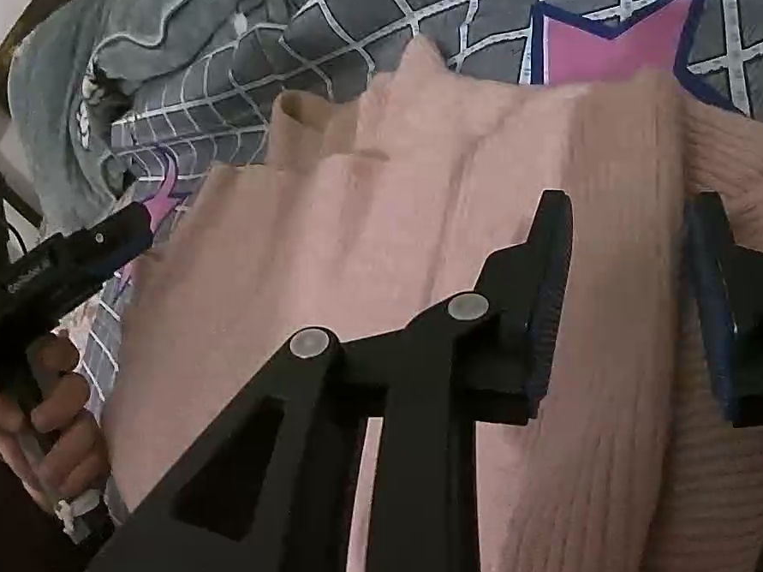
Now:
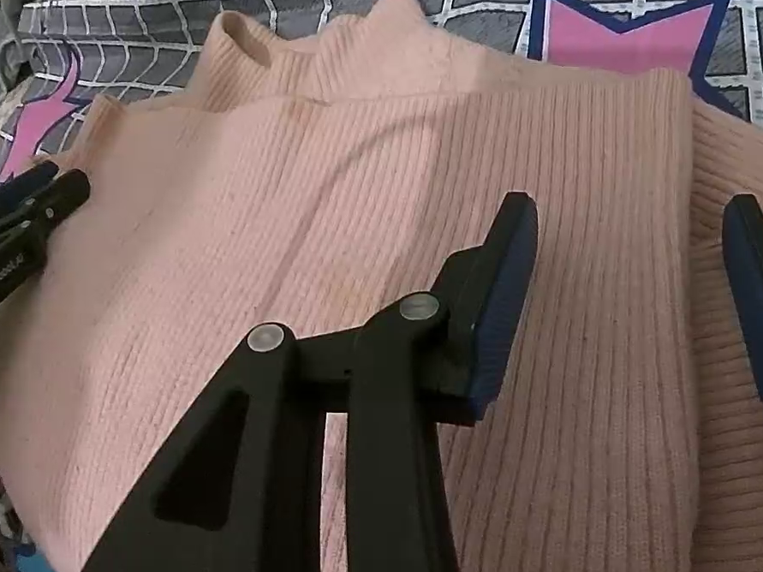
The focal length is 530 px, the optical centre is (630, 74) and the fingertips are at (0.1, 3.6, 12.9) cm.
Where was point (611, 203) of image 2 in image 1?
[607, 213]
